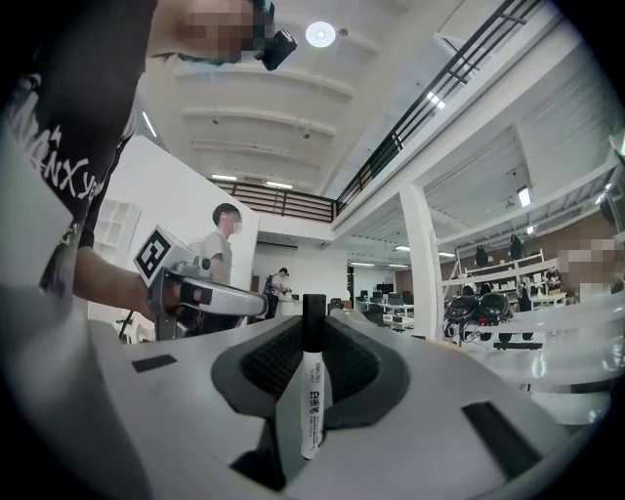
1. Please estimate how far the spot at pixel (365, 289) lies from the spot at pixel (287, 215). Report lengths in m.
roughly 4.04 metres
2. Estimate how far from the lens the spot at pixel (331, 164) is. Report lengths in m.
roughly 4.75 metres
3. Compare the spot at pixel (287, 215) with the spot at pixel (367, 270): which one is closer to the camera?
the spot at pixel (287, 215)
